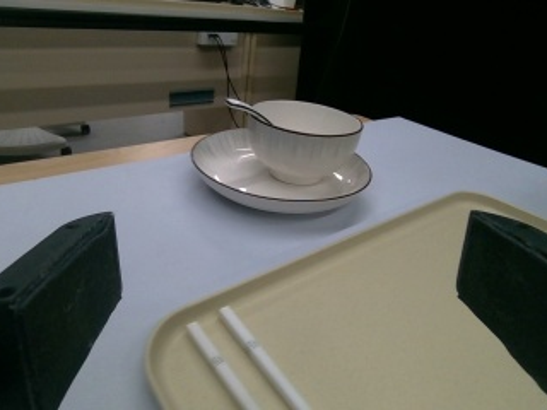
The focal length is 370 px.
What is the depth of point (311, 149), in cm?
32.5
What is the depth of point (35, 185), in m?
0.345
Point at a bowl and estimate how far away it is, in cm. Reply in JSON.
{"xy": [305, 146], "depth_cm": 32.3}
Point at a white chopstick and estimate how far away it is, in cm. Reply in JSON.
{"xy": [267, 364], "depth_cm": 19.5}
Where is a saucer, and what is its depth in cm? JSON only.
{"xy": [233, 173], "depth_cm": 38.4}
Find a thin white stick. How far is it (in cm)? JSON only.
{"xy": [205, 347], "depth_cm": 19.8}
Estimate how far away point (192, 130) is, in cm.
199.9
